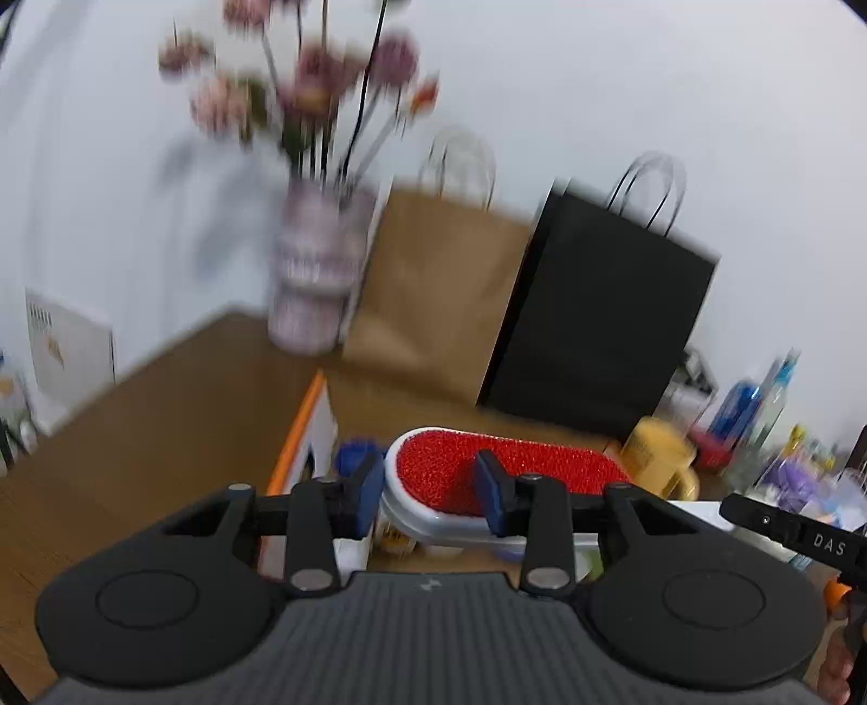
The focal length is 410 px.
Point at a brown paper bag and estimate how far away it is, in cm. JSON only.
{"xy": [444, 265], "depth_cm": 54.1}
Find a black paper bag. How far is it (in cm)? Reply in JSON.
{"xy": [606, 299], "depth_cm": 49.5}
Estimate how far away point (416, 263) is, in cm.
54.9
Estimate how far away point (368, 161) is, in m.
0.55
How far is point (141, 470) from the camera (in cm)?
27.3
